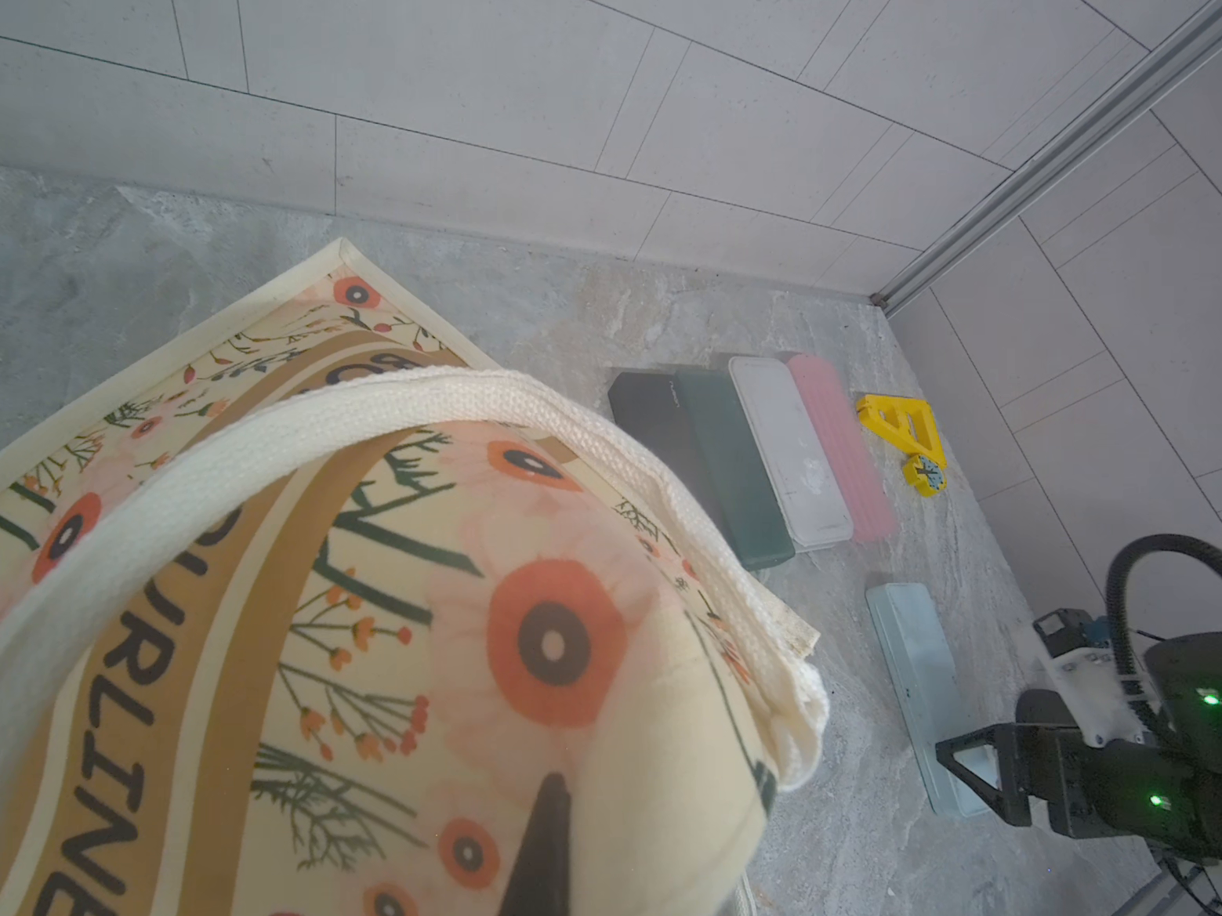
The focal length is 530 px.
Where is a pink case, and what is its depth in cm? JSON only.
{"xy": [819, 384], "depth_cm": 61.9}
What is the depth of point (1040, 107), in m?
0.576
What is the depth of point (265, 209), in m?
0.432
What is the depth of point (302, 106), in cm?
39.8
